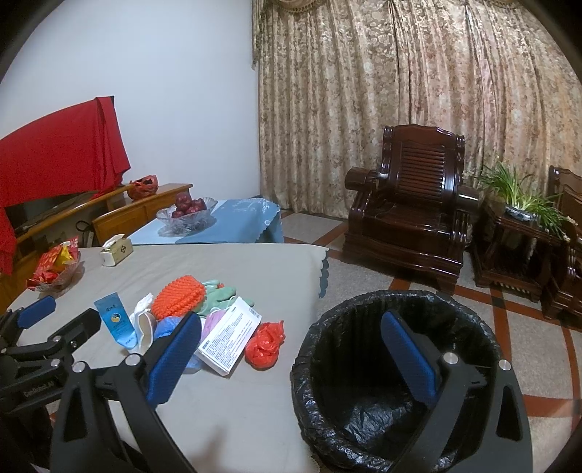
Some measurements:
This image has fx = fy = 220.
Question: The bin at (364, 328) is how far from the camera in cm?
Answer: 38.7

Question: Range to the point at (124, 290) in cm?
Answer: 47.6

Question: distance from camera to the armchair at (411, 218) in cm?
Answer: 126.2

